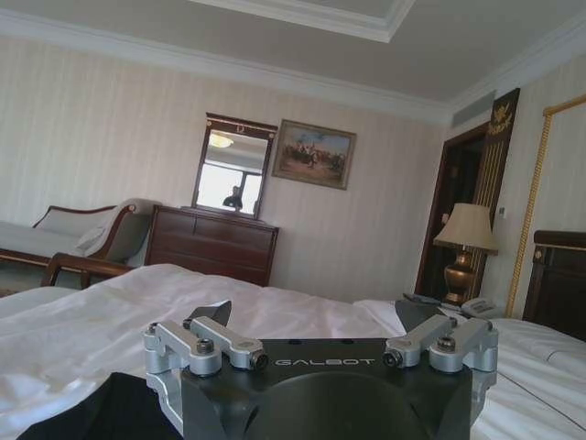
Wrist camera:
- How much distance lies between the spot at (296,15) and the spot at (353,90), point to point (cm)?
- That's roughly 119.4 cm.
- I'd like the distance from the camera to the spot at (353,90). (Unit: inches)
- It's roughly 147.6 in from the lens.
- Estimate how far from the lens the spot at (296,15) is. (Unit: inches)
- I'd say 107.8 in.
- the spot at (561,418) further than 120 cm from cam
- no
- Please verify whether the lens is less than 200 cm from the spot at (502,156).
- no
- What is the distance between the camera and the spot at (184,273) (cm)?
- It's roughly 169.4 cm from the lens.
